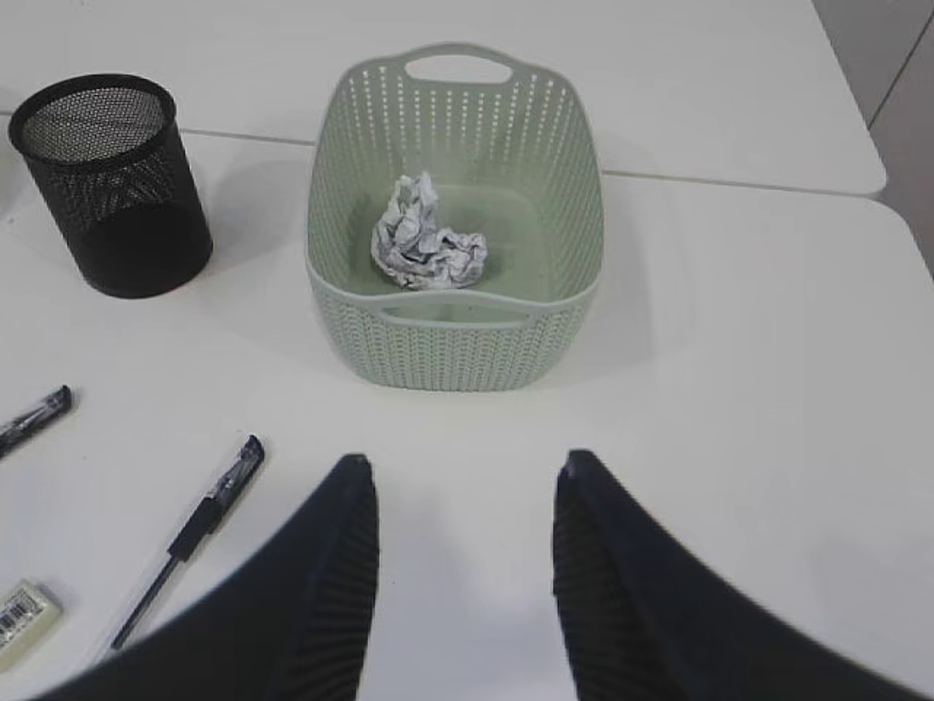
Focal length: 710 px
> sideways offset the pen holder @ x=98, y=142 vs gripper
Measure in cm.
left by 21.5
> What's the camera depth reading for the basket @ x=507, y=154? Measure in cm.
50.0
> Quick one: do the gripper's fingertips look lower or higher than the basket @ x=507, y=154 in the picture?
Lower.
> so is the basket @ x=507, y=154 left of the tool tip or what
No.
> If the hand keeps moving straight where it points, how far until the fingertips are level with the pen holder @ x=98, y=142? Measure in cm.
35.1
